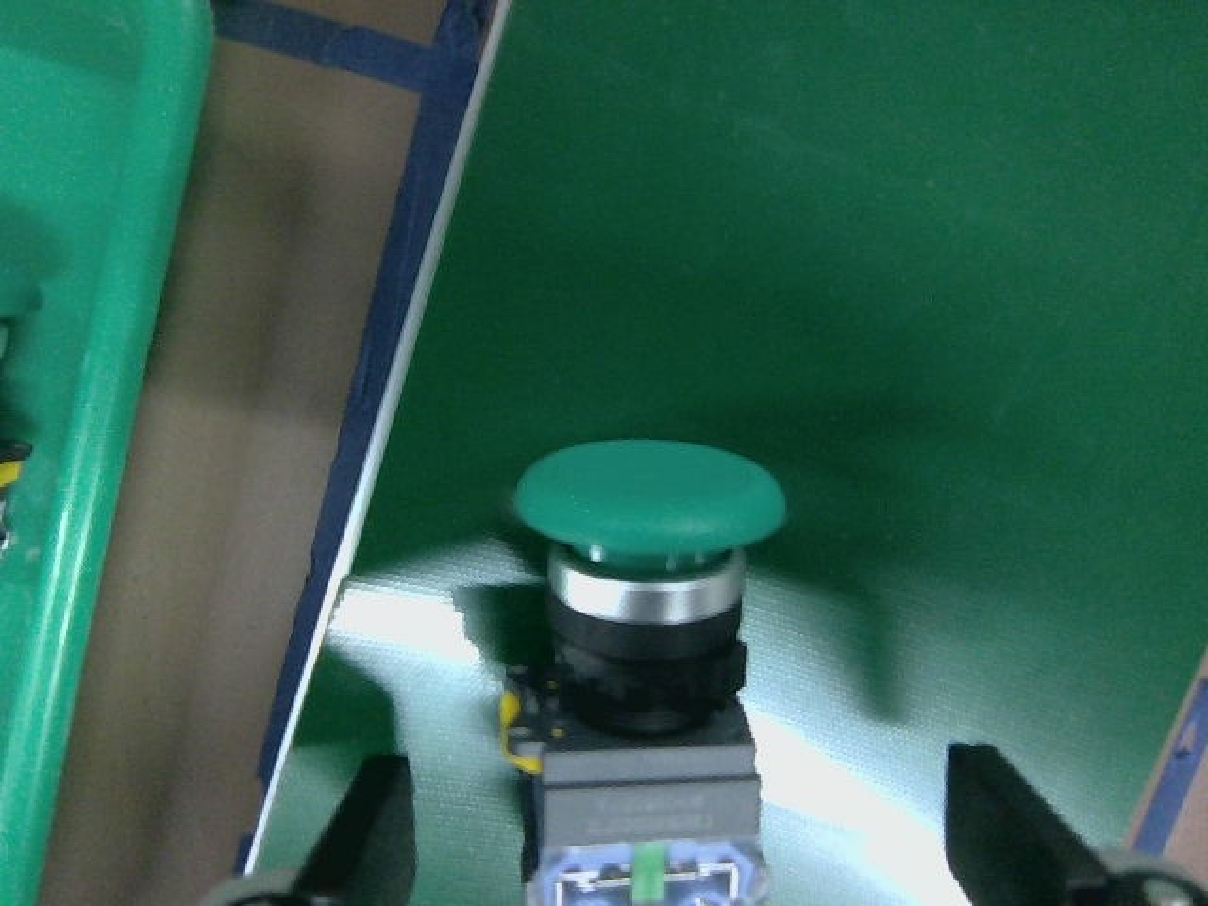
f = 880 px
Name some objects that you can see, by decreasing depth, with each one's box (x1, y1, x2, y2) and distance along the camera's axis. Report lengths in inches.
1. green plastic tray: [0, 0, 211, 904]; 7.4 in
2. green mat: [355, 0, 1208, 906]; 5.6 in
3. green push button switch: [515, 440, 785, 570]; 5.0 in

